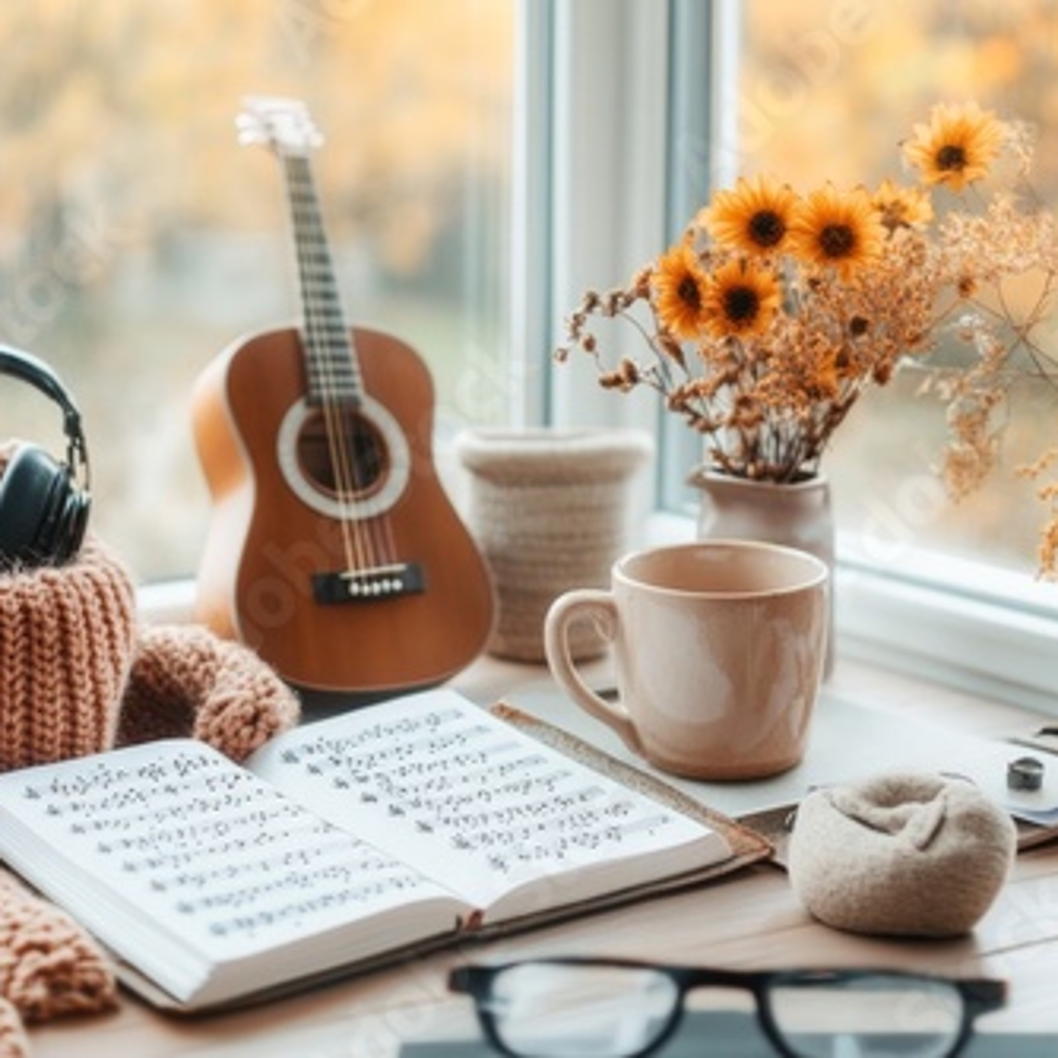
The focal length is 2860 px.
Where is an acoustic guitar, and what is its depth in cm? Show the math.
Location: (327, 486)
Edge pixels: (258, 99), (372, 688)
Span in the image = √((372 − 258)² + (688 − 99)²) = 600 px
Real span ≈ 27.0 cm
Distance from the camera = focal length × real span ÷ span in the image = 2860 × 27.0 ÷ 600 = 128.7 cm
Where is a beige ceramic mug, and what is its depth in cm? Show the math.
Location: (704, 654)
Edge pixels: (546, 644), (822, 663)
Span in the image = √((822 − 546)² + (663 − 644)²) = 277 px
Real span ≈ 11.0 cm
Distance from the camera = focal length × real span ÷ span in the image = 2860 × 11.0 ÷ 277 = 113.6 cm
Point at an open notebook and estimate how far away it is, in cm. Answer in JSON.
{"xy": [334, 844], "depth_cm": 104.8}
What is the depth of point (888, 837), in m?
1.015
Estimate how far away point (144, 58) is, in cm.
135.8
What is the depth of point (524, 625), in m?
1.338
